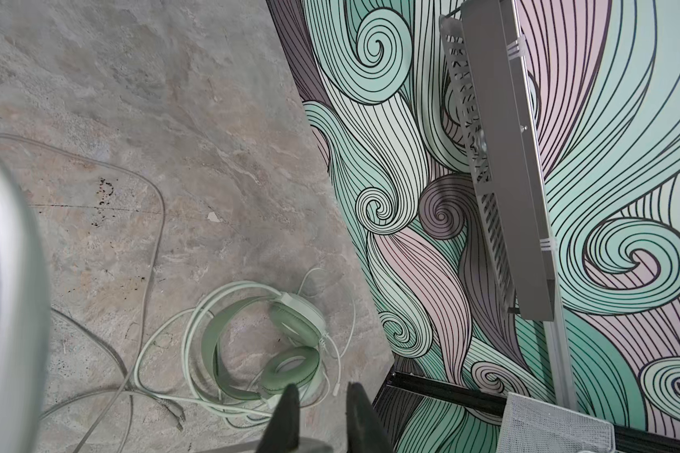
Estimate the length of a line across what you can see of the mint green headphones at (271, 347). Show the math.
Physical size: about 18.8 cm
Opposite edges: (202, 341), (319, 352)
Size in pixels = sqrt((319 - 202)^2 + (352 - 341)^2) = 118 px
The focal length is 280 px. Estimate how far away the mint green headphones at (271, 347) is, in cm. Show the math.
Depth = focal length * physical size / size in pixels = 280 * 18.8 / 118 = 44.6 cm
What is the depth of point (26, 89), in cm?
30.4
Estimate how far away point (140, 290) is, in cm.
36.4
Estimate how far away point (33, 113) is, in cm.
30.6
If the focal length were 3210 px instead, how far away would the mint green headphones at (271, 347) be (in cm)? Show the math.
Depth = focal length * physical size / size in pixels = 3210 * 18.8 / 118 = 511.4 cm
